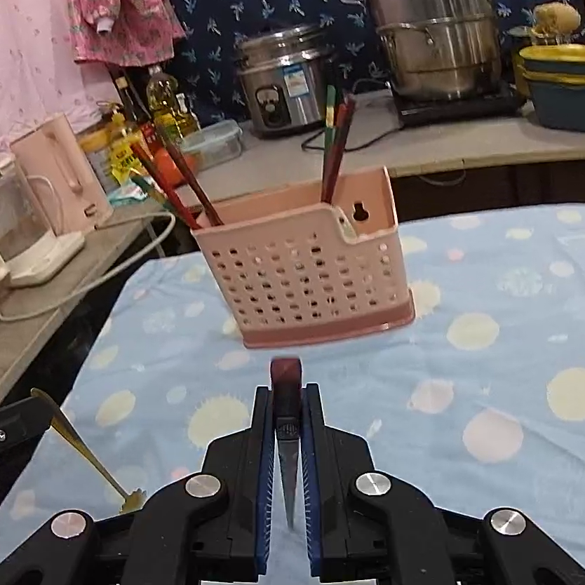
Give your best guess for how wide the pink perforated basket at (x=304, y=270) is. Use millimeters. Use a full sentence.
From the image, the width of the pink perforated basket at (x=304, y=270) is estimated at 180mm.
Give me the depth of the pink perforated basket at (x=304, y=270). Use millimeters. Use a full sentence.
From the viewpoint of this photo, the pink perforated basket at (x=304, y=270) is 401mm away.
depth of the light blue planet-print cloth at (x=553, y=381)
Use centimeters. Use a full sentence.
Measured from the camera, the light blue planet-print cloth at (x=553, y=381) is 30.8cm away.
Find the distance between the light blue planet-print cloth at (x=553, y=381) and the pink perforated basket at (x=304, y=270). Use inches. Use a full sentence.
The real-world distance between the light blue planet-print cloth at (x=553, y=381) and the pink perforated basket at (x=304, y=270) is approximately 9.6in.
